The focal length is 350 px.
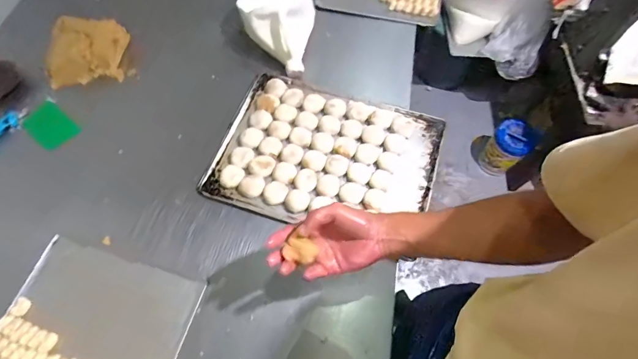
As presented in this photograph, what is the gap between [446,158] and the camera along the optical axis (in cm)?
199.9

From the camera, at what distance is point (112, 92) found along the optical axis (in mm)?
893

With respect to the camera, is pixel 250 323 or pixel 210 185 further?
pixel 210 185

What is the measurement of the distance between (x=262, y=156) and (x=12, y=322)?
55.4cm

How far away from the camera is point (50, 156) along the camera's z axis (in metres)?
0.862

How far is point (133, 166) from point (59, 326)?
1.159ft

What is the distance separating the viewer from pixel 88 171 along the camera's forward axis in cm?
83.7

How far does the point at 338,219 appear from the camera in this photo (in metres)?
0.490

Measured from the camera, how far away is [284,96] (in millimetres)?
829

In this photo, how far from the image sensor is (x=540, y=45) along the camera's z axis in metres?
1.363

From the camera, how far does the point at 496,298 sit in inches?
17.11

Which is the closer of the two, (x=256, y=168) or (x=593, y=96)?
(x=256, y=168)

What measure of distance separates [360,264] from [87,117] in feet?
2.663

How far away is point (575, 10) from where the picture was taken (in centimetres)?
118.6

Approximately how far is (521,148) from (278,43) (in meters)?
1.258

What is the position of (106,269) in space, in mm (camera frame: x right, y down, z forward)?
(-460, 195, 746)

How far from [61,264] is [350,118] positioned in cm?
68.6

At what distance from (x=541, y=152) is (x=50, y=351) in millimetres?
1808

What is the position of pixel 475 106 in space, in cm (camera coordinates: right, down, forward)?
(89.7, -41.9, 198.0)

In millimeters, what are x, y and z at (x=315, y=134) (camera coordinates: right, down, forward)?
(-9, -102, 781)

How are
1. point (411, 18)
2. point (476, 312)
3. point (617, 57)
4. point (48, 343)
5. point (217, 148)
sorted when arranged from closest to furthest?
point (476, 312), point (48, 343), point (217, 148), point (411, 18), point (617, 57)

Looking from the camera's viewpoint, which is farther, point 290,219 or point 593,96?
point 593,96

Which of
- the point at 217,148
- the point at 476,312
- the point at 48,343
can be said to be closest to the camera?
the point at 476,312
